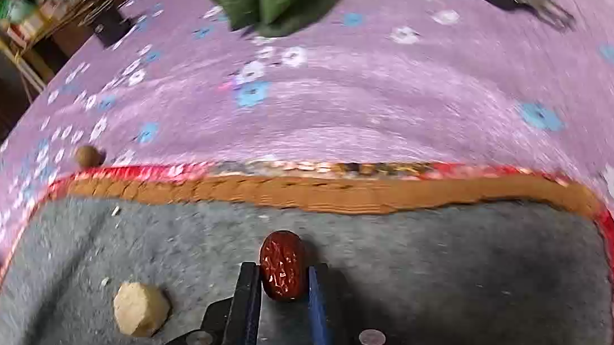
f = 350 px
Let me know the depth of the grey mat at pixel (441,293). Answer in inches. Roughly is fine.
roughly 4 in
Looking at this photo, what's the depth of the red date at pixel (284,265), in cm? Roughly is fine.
roughly 12 cm
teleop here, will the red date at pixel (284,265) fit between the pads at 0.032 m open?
yes
